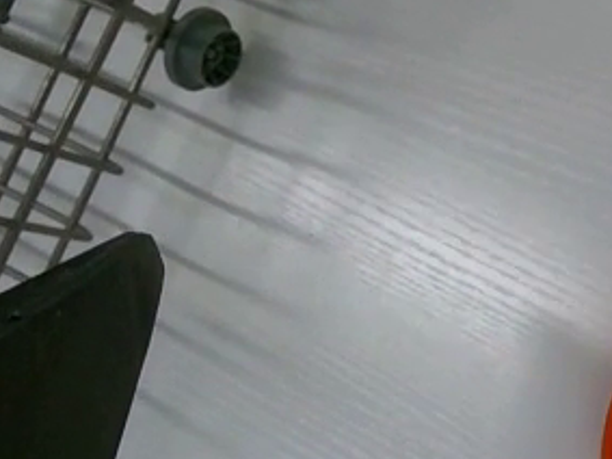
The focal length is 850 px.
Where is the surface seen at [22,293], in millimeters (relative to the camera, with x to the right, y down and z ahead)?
(-37, 8, 119)

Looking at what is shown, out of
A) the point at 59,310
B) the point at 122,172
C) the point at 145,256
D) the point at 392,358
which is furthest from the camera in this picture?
the point at 122,172

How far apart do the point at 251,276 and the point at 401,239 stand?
0.068m

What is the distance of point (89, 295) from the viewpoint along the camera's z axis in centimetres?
12.8

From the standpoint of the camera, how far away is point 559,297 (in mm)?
312

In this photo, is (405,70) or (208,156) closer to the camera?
(405,70)

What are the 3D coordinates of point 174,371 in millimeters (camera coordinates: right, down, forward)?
(-55, 59, 380)

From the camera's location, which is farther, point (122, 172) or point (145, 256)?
point (122, 172)

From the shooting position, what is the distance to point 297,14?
37.7cm

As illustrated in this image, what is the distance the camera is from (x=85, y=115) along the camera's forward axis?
41.9 centimetres

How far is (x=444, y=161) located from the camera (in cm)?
33.8

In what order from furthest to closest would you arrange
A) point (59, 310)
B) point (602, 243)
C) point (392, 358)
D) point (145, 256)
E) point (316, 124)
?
point (316, 124) > point (392, 358) > point (602, 243) > point (145, 256) > point (59, 310)

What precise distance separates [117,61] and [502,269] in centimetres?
21.1

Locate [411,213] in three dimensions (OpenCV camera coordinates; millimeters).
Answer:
(43, -7, 342)

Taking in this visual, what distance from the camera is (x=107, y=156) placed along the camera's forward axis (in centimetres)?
38.6

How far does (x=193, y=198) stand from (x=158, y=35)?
0.075 meters

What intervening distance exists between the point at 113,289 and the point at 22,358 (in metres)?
0.028

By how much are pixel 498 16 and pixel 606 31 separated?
4.5 centimetres

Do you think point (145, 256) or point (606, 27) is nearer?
point (145, 256)

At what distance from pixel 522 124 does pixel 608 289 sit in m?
0.072

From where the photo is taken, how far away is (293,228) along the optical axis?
364 millimetres

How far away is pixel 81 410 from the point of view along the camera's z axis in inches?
5.00

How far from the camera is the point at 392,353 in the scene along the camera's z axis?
0.338 meters
